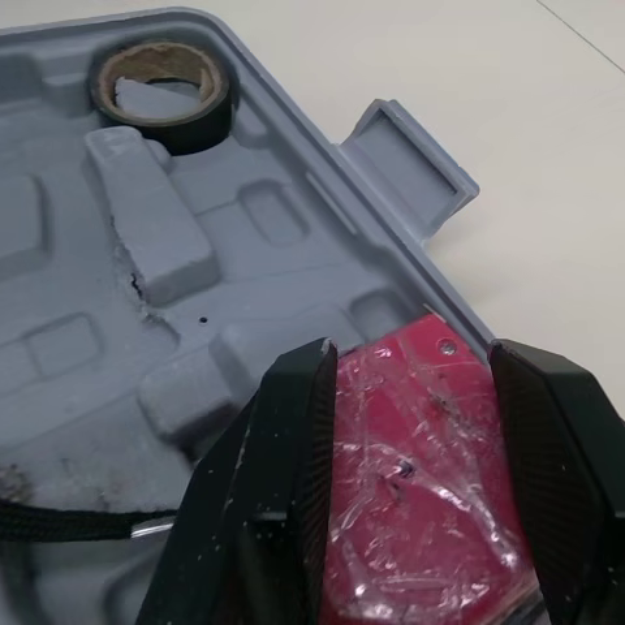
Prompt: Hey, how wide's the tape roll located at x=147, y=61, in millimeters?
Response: 46

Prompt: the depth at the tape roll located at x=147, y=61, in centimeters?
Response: 16.1

